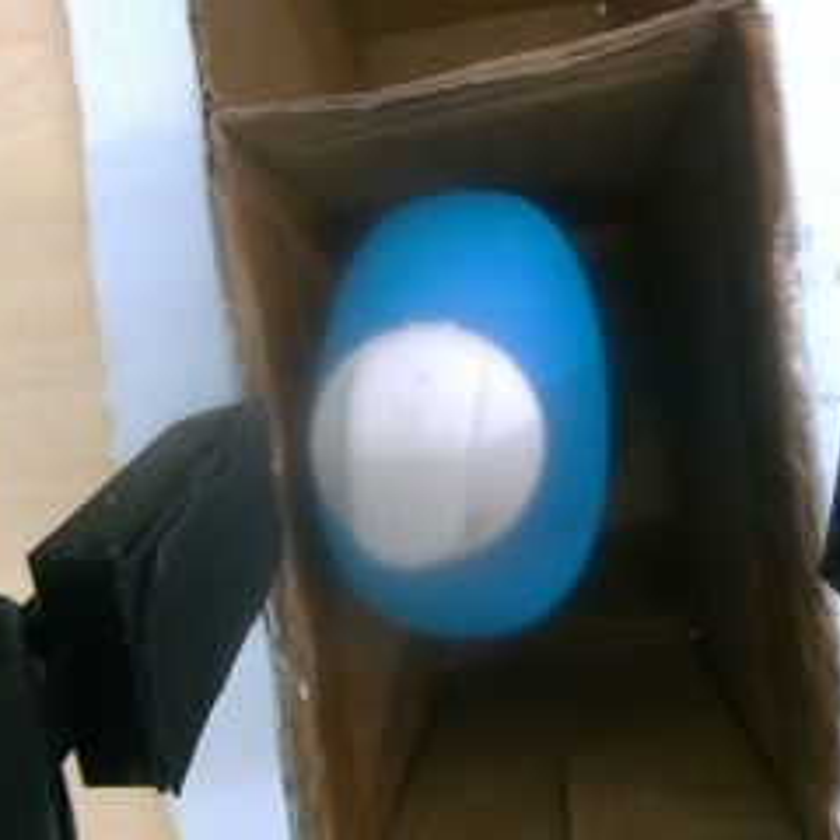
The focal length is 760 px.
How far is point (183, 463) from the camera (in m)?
0.08
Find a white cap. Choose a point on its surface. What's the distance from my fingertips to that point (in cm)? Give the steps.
Where the fingertips would meet: pixel (549, 464), depth ≈ 11.2 cm
White cap: pixel (432, 428), depth ≈ 9.7 cm
Ahead = object depth − fingertip depth = 9.7 − 11.2 = -1.5 cm
Right of the fingertips ≈ -1.6 cm
Down from the fingertips ≈ -0.5 cm
Distance = √(ahead² + right² + down²) = √((-1.5)² + (-1.6)² + (-0.5)²) = 2.2 cm
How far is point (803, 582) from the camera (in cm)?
12.9
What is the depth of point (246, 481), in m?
0.09
